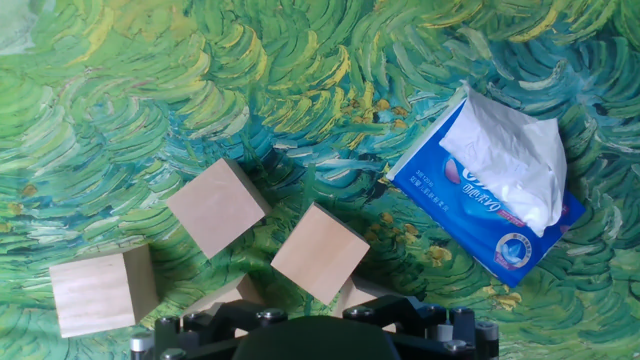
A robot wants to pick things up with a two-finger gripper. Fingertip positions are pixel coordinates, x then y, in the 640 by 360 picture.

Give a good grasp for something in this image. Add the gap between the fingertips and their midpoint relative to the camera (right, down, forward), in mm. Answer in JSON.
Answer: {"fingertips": [[71, 252], [148, 322]], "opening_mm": 90, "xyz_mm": [-185, 96, 393]}

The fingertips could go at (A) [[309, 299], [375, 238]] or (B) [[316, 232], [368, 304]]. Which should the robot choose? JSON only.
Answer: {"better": "A", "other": "finger_hits_object"}

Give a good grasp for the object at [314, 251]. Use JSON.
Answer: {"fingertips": [[274, 273], [366, 229]]}

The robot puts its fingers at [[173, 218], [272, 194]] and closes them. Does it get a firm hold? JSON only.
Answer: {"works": true}

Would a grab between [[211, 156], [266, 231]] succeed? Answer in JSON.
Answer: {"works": true}

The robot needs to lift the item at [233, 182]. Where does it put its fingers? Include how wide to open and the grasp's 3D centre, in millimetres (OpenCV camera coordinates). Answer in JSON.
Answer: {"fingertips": [[185, 234], [260, 178]], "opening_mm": 81, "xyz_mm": [-87, 26, 395]}

